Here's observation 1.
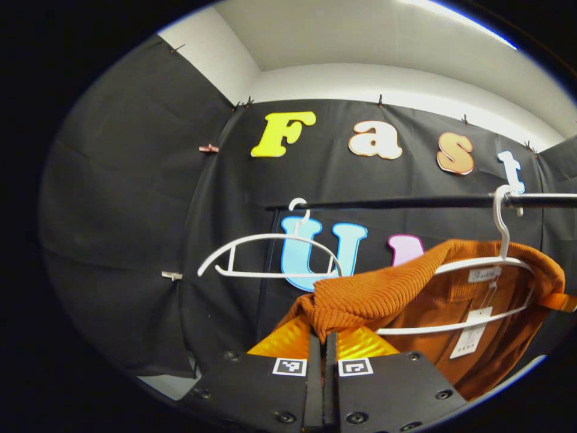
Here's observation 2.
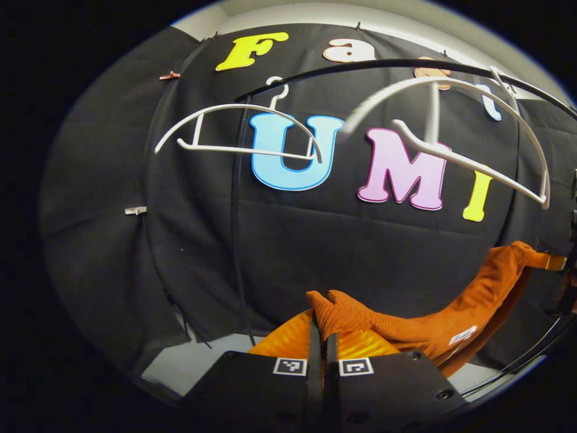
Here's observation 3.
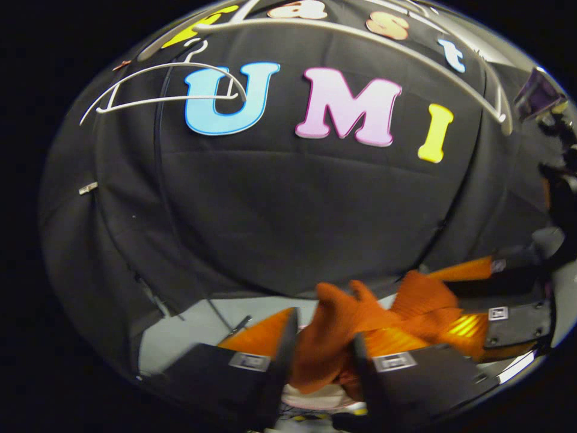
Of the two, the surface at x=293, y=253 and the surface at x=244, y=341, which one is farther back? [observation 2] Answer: The surface at x=244, y=341.
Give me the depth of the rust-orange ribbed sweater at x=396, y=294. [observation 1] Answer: 10.4 cm.
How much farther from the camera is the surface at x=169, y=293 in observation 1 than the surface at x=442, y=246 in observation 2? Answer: 14.1 cm.
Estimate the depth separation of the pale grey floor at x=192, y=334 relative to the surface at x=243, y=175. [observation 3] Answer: 22.8 cm.
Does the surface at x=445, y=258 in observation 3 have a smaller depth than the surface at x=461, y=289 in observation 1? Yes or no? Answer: No.
